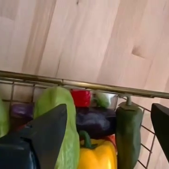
What is the lateral distance, with direction, from the gripper tips to the yellow pepper located at column 95, row 155?

1.0 cm left, roughly.

Robot, how far up or down in your own frame do you need to shift to line up with the purple eggplant located at column 95, row 119?

7.4 cm down in the wrist view.

Should the jaws be shifted right to match up with the dark green pepper located at column 127, row 133? (Y/N)

Y

What forward advance puts the fingertips level with the purple eggplant located at column 95, row 119?

About 10.0 cm along the axis.

How much up or down, in gripper terms, separates the jaws' aim from the dark green pepper located at column 127, row 133?

I'd say 7.6 cm down.

